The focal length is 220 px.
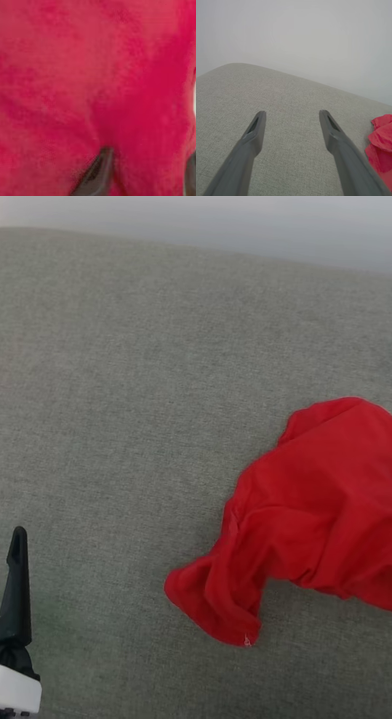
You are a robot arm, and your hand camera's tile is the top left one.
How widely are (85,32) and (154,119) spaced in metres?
0.06

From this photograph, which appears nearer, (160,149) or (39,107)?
(160,149)

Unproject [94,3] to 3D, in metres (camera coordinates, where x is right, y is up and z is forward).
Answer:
(-0.001, 0.053, 0.133)

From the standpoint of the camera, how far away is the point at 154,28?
0.418 feet

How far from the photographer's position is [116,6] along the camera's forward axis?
13.2cm

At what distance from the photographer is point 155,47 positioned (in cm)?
12.5

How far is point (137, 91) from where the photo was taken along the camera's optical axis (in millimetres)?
119

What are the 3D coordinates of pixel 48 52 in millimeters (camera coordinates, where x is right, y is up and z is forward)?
(-25, 24, 129)

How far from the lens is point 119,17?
13.1 cm

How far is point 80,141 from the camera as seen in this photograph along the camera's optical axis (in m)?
0.12

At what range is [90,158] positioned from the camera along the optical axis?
0.12 m

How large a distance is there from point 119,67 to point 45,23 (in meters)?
0.05

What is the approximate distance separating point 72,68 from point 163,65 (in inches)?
1.93

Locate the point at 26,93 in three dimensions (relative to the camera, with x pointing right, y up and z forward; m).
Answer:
(-0.036, 0.002, 0.125)

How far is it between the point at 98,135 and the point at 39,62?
0.05 metres

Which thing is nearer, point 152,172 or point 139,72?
point 152,172

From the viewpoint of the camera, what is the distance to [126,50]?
12.7cm

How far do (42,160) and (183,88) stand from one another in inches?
3.06

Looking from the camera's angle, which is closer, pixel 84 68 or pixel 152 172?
pixel 152 172

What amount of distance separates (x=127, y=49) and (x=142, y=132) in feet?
0.16

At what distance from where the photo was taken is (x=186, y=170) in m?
0.09
